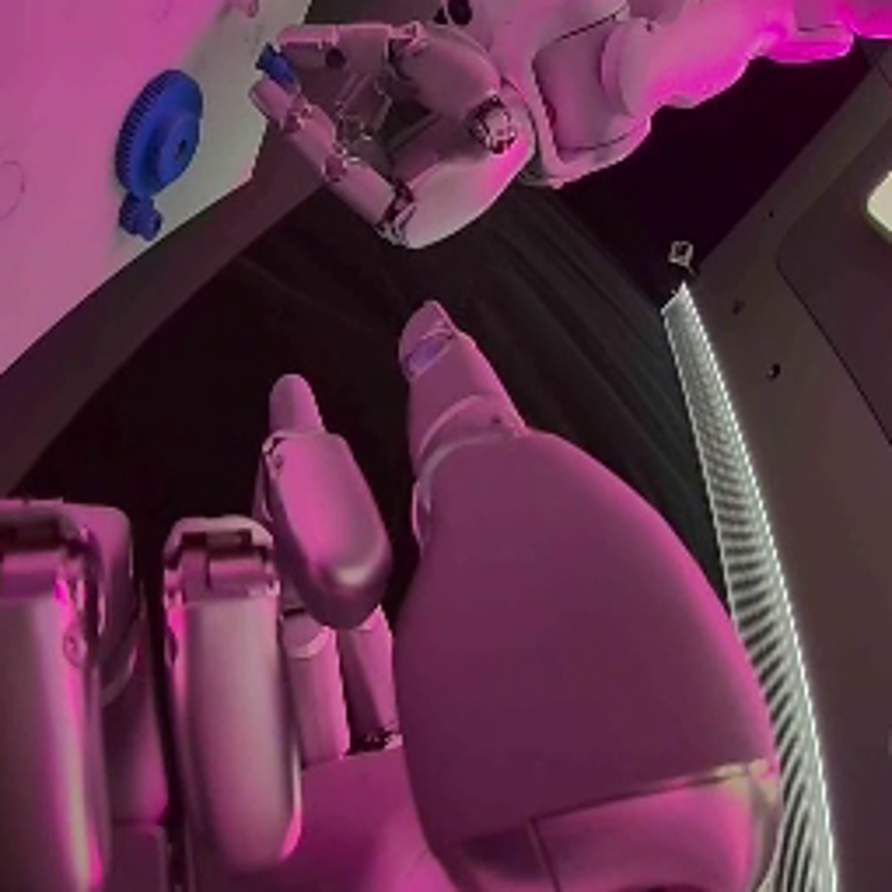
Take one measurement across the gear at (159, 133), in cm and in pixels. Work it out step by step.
Real size ≈ 5.9 cm
Edge pixels: (129, 195), (187, 79)
Apparent size = √((187 − 129)² + (195 − 79)²) = 130 px
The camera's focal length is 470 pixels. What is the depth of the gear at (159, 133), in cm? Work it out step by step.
Depth = focal length × real size ÷ apparent size = 470 × 5.9 ÷ 130 = 21.3 cm
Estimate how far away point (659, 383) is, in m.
2.161
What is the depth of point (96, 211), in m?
0.204
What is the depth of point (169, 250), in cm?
31.6
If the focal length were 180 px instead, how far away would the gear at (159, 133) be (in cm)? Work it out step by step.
Depth = focal length × real size ÷ apparent size = 180 × 5.9 ÷ 130 = 8.2 cm
